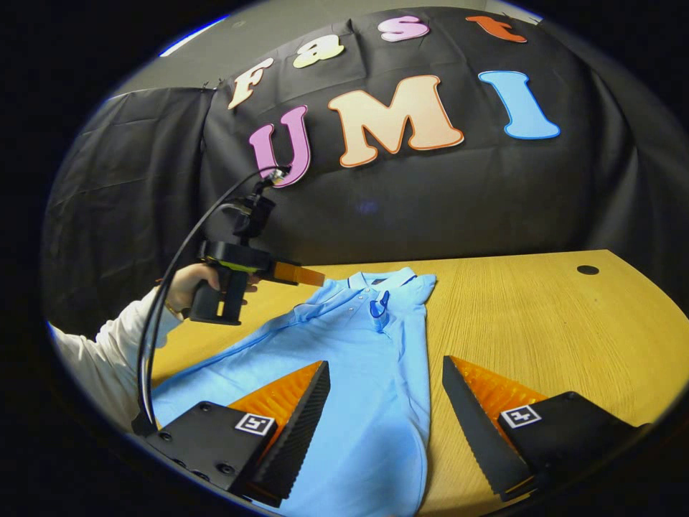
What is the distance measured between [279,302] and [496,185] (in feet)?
2.10

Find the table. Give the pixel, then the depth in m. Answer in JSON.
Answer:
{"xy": [570, 330], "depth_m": 0.177}

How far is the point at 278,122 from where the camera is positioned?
2.248ft

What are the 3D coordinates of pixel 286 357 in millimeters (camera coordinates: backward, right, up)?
(-318, -96, -170)

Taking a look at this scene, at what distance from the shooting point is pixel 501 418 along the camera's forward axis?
0.05m

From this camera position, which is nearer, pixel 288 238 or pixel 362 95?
pixel 362 95

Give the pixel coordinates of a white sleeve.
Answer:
(104, 360)

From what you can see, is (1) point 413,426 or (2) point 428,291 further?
(2) point 428,291

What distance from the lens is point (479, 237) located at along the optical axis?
1.744 ft

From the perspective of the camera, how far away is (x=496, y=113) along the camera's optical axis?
1.261ft

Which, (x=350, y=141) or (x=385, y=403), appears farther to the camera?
(x=350, y=141)

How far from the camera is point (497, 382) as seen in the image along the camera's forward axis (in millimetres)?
84

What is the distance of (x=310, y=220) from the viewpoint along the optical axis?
30.16 inches

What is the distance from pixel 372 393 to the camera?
8.52 inches

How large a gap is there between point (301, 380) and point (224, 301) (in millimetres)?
215

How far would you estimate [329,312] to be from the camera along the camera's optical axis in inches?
17.23

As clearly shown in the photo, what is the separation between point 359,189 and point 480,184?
0.34 m

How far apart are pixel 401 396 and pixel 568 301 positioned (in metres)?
0.32

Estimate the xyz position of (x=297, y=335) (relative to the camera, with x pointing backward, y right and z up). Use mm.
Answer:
(-375, -86, -150)
